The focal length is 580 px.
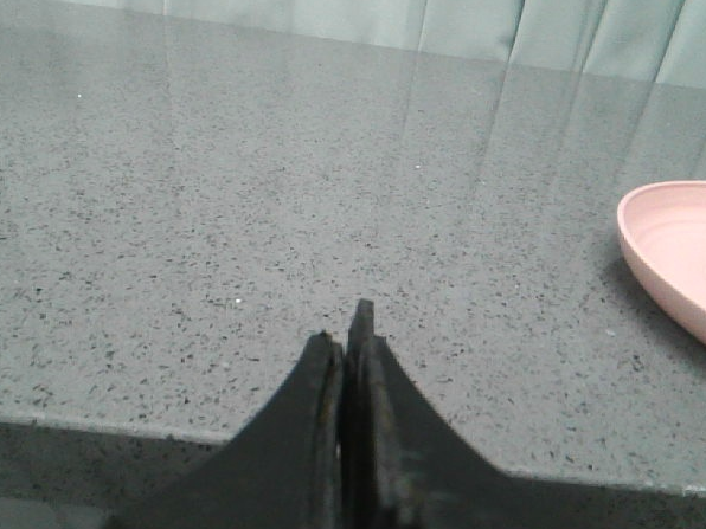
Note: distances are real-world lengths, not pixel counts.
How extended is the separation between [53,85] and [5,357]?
1.044ft

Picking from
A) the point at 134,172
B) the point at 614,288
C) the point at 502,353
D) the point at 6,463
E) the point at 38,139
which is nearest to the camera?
the point at 6,463

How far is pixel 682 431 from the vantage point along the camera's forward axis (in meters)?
0.21

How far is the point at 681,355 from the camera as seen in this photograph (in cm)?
24.4

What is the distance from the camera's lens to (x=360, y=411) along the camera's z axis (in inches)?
3.96

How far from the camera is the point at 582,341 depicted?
9.62 inches

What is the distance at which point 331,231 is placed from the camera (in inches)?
11.83

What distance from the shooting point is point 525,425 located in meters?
0.20

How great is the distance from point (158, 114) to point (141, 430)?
0.30 meters

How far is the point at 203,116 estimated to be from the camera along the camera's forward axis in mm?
427

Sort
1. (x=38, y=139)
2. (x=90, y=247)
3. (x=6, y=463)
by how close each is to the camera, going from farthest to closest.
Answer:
(x=38, y=139) → (x=90, y=247) → (x=6, y=463)

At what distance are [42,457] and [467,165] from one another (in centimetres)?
31.3

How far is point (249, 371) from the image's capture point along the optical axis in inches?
8.12

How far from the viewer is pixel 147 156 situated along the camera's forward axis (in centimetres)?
35.3

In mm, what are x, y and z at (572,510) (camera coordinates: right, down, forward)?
(69, 78, 188)

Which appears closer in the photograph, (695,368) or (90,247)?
(695,368)

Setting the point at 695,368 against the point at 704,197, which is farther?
the point at 704,197

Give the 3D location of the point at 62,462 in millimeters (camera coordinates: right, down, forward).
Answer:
(-90, 61, 184)

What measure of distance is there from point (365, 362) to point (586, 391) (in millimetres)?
144

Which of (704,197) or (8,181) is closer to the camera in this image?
(8,181)

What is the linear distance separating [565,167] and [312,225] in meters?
0.22

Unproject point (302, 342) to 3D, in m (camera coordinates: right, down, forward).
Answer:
(-0.019, 0.030, 0.222)

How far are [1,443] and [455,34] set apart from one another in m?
0.68
